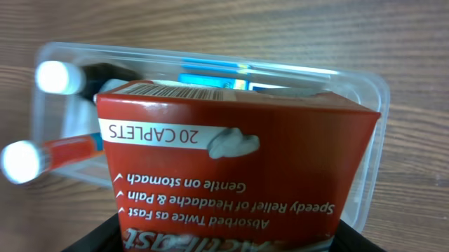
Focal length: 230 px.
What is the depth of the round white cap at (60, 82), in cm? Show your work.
Physical span ≈ 3.0 cm
Endpoints: (60, 61), (60, 94)
Span in pixels = 94 - 61 = 33 px
Distance = focal length × physical span / span in pixels = 230 × 3.0 / 33 = 20.9 cm
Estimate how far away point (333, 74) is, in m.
0.26
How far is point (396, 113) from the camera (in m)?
0.25
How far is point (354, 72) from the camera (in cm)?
25.8
